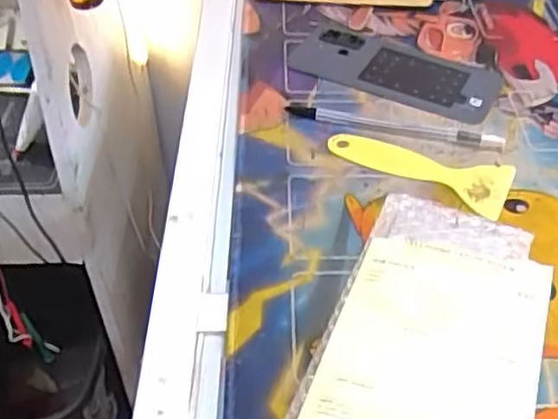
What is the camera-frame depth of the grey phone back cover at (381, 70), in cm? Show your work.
Edge pixels: (298, 42), (495, 103)
True size parallel to the image plane: about 16.2 cm
Size in pixels = sqrt((495 - 298)^2 + (103 - 42)^2) = 206 px
Focal length: about 680 px
Depth = focal length * true size / size in pixels = 680 * 16.2 / 206 = 53.5 cm
